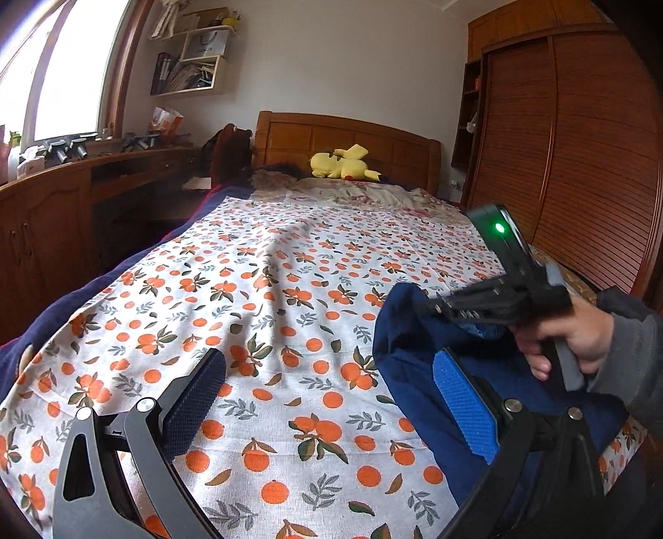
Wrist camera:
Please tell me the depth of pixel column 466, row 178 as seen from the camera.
Maybe 1.603 m.
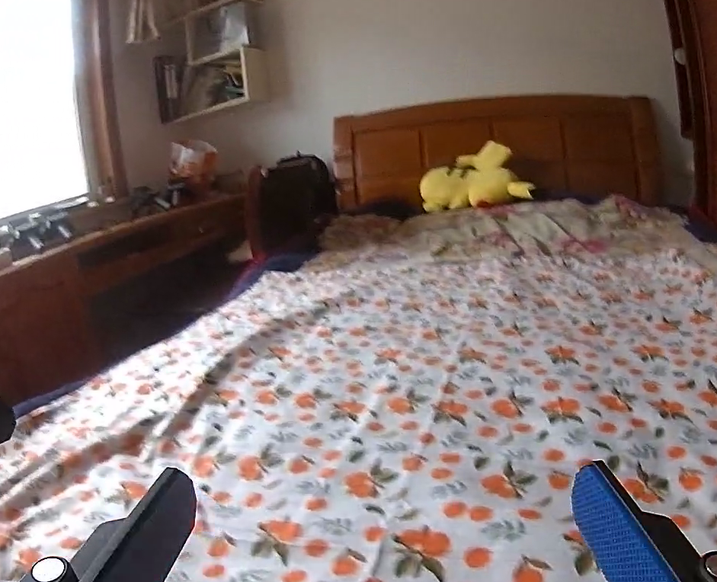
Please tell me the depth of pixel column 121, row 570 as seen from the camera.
Maybe 0.070 m.
